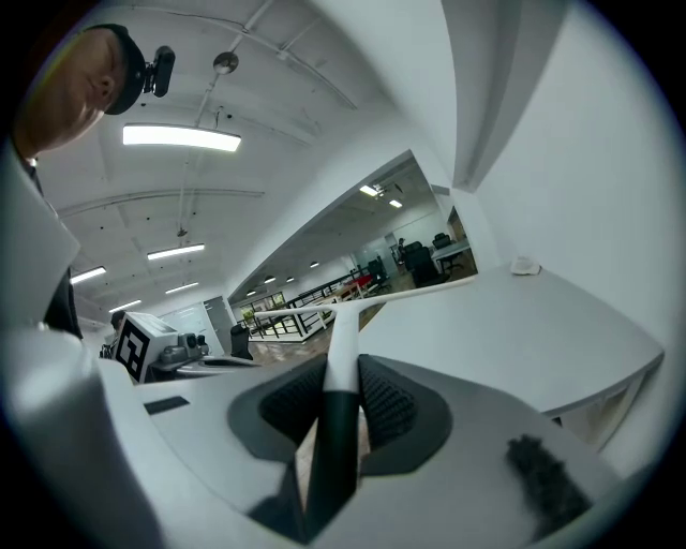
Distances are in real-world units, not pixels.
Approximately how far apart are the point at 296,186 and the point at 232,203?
60.60 inches

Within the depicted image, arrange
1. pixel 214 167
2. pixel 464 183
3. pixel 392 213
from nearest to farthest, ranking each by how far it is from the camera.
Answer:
pixel 464 183 < pixel 214 167 < pixel 392 213

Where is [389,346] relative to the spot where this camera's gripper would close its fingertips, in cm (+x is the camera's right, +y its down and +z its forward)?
(18.5, 23.0, 50.0)

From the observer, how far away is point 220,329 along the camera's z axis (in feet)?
14.917

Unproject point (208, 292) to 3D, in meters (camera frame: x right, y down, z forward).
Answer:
(-4.628, 0.548, 4.558)

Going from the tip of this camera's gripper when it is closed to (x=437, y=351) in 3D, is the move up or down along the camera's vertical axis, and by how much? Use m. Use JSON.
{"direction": "down", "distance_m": 0.181}

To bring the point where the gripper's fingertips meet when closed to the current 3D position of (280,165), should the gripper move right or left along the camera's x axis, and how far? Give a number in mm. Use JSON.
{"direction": "left", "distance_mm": 1183}

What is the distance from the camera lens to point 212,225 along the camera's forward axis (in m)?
3.163

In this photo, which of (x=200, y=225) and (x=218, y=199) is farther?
(x=200, y=225)

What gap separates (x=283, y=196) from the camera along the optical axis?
9.130ft

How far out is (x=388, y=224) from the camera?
5.132 m

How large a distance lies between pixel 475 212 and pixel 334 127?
7.231 ft

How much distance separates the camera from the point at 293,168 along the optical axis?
248.6 centimetres

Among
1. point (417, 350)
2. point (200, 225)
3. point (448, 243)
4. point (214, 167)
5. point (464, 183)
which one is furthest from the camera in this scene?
point (448, 243)

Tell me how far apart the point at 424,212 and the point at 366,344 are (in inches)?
209.97

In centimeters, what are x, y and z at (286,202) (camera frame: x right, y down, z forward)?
(-108.1, -137.6, 277.7)

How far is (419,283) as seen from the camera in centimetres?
252.4

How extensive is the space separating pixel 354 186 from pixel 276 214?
180.9 cm

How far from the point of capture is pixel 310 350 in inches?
116.53

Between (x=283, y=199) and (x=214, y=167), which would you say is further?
(x=283, y=199)

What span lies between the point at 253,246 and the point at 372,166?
11.034ft

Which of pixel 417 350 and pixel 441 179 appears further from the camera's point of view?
pixel 441 179

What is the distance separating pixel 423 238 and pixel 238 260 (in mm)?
5874

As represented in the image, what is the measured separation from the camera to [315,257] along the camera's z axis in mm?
5108

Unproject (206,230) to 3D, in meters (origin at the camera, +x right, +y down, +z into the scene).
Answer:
(-3.357, -1.117, 3.162)

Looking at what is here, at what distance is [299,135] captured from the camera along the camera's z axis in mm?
1936

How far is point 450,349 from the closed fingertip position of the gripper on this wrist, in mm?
480
